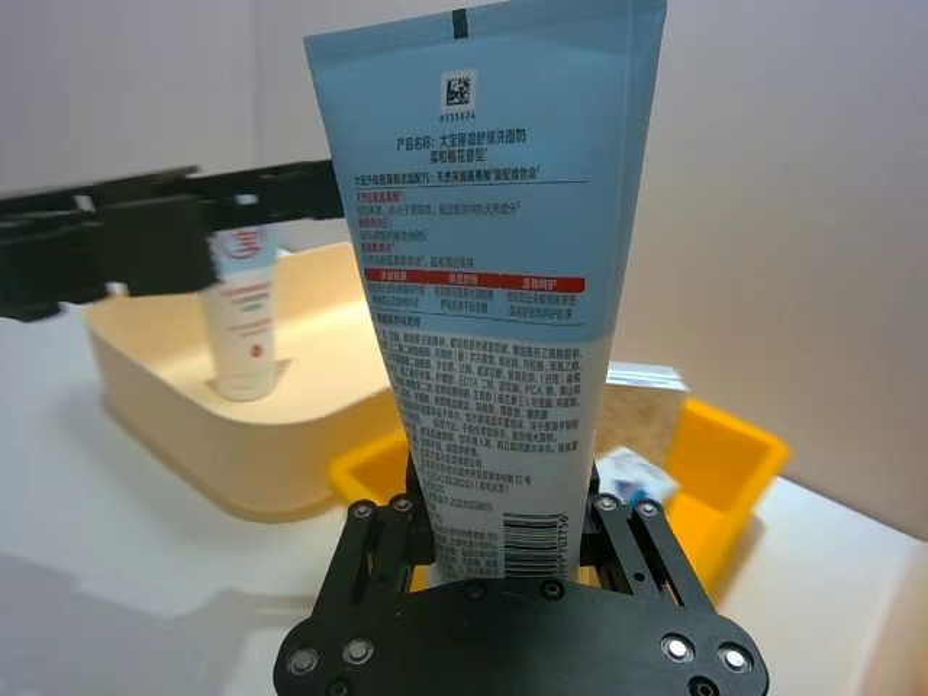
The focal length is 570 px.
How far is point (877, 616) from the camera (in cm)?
33.9
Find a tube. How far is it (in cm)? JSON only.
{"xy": [237, 303], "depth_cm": 43.3}
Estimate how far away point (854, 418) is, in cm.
41.4
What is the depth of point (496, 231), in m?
0.099
